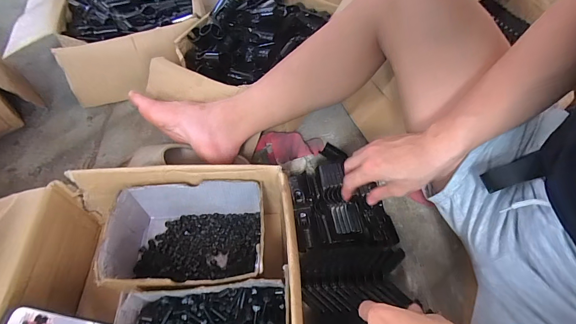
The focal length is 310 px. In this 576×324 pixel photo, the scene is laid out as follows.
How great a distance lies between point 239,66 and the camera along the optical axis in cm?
64.8

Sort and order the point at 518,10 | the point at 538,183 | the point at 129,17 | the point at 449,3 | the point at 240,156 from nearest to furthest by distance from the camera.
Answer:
the point at 538,183, the point at 449,3, the point at 240,156, the point at 518,10, the point at 129,17

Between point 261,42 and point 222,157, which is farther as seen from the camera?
point 261,42

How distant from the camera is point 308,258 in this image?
0.50 metres

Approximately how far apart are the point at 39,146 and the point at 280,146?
50.1 centimetres

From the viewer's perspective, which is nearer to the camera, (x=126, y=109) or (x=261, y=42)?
(x=261, y=42)

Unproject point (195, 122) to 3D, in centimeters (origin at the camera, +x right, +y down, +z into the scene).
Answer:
(-15.9, -6.7, 54.0)

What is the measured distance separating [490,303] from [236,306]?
0.31m

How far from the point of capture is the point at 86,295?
0.47 m

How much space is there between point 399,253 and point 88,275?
48.3 centimetres

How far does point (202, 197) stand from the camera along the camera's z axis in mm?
497

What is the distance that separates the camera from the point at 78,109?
71.0 cm

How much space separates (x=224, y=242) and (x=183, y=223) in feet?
0.25

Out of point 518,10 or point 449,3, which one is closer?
point 449,3

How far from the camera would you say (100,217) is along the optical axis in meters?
0.52

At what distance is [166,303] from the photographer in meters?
0.40

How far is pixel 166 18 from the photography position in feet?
2.45

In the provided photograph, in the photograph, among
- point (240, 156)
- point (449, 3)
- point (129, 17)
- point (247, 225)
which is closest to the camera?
point (449, 3)

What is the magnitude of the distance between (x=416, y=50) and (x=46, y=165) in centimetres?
70.7

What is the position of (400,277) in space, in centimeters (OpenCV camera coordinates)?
(17.8, 18.2, 49.6)

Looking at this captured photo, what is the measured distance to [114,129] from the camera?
26.65 inches

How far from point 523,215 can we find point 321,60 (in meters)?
0.34

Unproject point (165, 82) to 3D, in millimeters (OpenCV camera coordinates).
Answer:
(-242, -158, 619)
